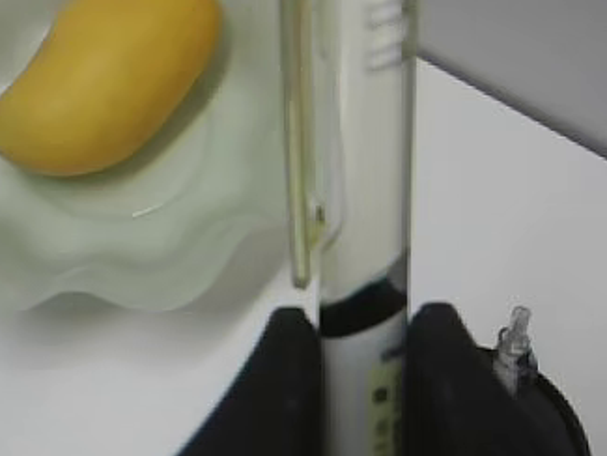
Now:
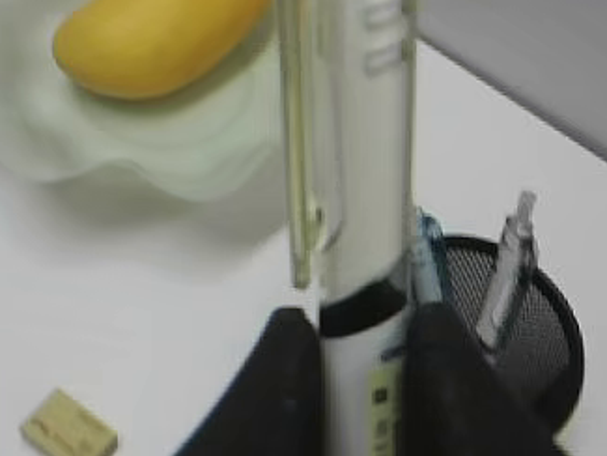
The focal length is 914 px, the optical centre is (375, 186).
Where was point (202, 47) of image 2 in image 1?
[149, 110]
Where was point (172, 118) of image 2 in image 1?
[129, 184]
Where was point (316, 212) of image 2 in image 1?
moved
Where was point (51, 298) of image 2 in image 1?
[28, 420]
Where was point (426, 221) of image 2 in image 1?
hidden
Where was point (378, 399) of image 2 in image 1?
moved
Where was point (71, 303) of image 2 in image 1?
[51, 423]
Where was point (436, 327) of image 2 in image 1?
on the gripper
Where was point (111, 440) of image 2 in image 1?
out of view
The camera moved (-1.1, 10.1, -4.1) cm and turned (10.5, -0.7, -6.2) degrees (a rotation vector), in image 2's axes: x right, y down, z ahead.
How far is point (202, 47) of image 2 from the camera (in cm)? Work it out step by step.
Same point in image 1: (149, 110)
Lens distortion: small
Corrected for the turn = (149, 110) rotated by (-10.5, 0.7, 6.2) degrees = (161, 254)
Disparity in y = 254 - 47 = 207 px
Pixels from centre = 254 - 186 = 68 px
Depth = (focal length * move down - pixels from centre * move ahead) / disparity = (914 * 10.1 - 68 * (-4.1)) / 207 = (9231.4 - (-278.8)) / 207 = 9510.2 / 207 = 45.9 cm
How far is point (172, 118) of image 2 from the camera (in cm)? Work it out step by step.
Same point in image 1: (129, 184)
Lens distortion: small
Corrected for the turn = (129, 184) rotated by (-10.5, 0.7, 6.2) degrees = (130, 326)
Disparity in y = 326 - 118 = 208 px
Pixels from centre = 326 - 186 = 140 px
Depth = (focal length * move down - pixels from centre * move ahead) / disparity = (914 * 10.1 - 140 * (-4.1)) / 208 = (9231.4 - (-574)) / 208 = 9805.4 / 208 = 47.1 cm
